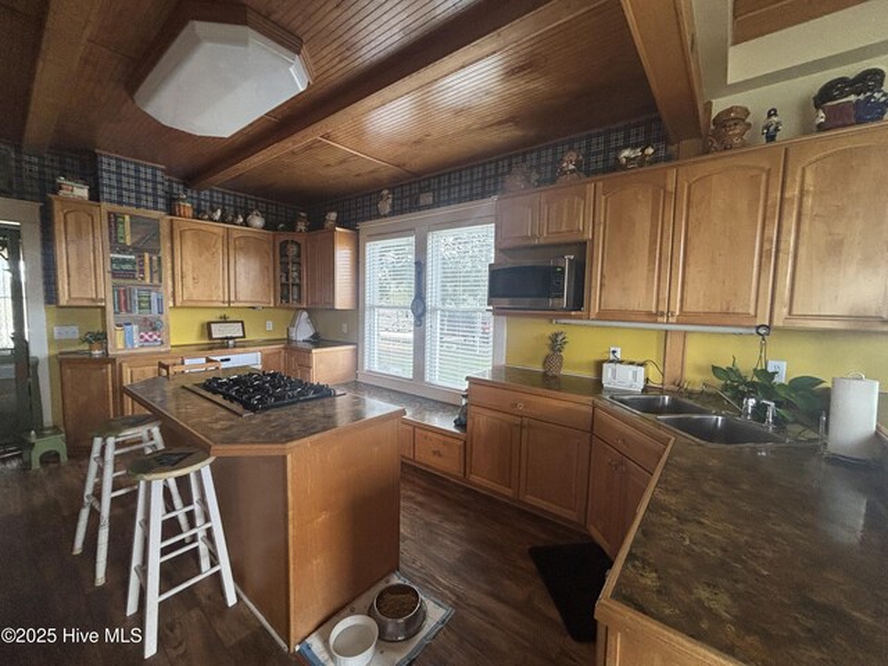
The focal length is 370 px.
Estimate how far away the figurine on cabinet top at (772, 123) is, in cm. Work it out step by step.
Edge pixels: (776, 108), (765, 143)
Actual size ≈ 18.8 cm
Size in the image = sqrt((776 - 765)^2 + (143 - 108)^2) = 37 px
Depth = focal length * actual size / size in the image = 370 * 18.8 / 37 = 188.0 cm
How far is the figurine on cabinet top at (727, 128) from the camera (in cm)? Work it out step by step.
Edge pixels: (730, 106), (730, 149)
Actual size ≈ 23.0 cm
Size in the image = 149 - 106 = 43 px
Depth = focal length * actual size / size in the image = 370 * 23.0 / 43 = 197.9 cm
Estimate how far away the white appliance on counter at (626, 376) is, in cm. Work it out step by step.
Edge pixels: (601, 373), (645, 378)
Actual size ≈ 29.2 cm
Size in the image = sqrt((645 - 601)^2 + (378 - 373)^2) = 44 px
Depth = focal length * actual size / size in the image = 370 * 29.2 / 44 = 245.5 cm
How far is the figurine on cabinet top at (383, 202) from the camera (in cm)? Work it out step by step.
Edge pixels: (386, 188), (383, 217)
Actual size ≈ 30.7 cm
Size in the image = sqrt((386 - 383)^2 + (217 - 188)^2) = 29 px
Depth = focal length * actual size / size in the image = 370 * 30.7 / 29 = 391.7 cm
